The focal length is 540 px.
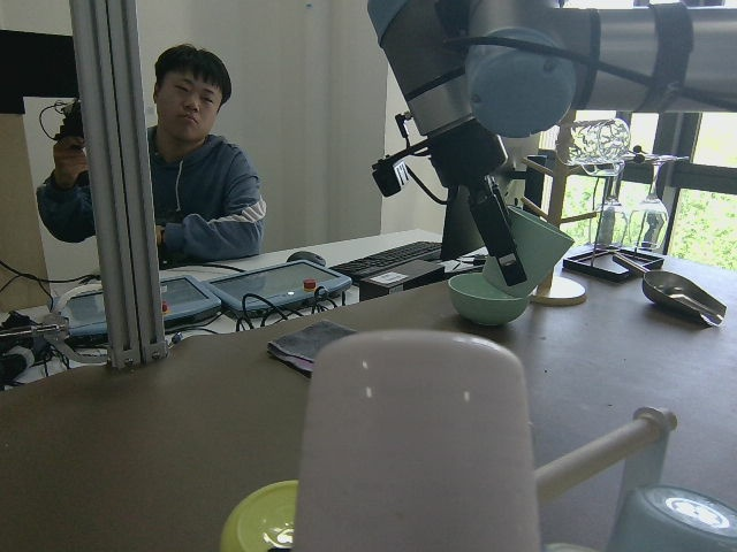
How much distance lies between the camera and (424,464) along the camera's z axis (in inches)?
3.49

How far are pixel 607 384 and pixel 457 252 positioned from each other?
1.634 ft

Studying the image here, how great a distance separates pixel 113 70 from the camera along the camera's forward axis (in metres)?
0.581

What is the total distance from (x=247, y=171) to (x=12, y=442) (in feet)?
3.701

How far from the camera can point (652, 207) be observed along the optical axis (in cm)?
118.3

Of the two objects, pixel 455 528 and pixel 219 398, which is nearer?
pixel 455 528

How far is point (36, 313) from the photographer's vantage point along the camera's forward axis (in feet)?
3.587

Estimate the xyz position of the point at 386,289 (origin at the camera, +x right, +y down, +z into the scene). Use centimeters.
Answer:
(3.7, 2.1, 114.5)

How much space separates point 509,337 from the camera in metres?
0.810

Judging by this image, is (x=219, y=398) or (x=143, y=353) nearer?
(x=219, y=398)

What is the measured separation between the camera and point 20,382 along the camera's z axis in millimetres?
818

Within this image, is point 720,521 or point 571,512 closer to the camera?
point 720,521

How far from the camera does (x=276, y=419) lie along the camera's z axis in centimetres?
58.0

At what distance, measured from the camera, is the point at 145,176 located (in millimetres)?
628

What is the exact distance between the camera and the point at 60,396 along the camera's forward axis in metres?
0.607

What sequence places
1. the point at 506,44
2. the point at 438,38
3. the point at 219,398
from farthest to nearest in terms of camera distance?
1. the point at 219,398
2. the point at 438,38
3. the point at 506,44

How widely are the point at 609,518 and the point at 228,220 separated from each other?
4.042ft

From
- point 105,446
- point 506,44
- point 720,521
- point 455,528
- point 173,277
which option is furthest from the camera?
point 173,277

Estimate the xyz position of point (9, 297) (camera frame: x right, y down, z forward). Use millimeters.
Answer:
(-737, 37, 1095)

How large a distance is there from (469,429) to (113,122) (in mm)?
617

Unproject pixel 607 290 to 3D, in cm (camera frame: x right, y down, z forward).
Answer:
(46.4, 2.2, 104.3)

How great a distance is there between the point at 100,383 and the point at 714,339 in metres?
0.873

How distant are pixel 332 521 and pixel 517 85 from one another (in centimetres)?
35.7
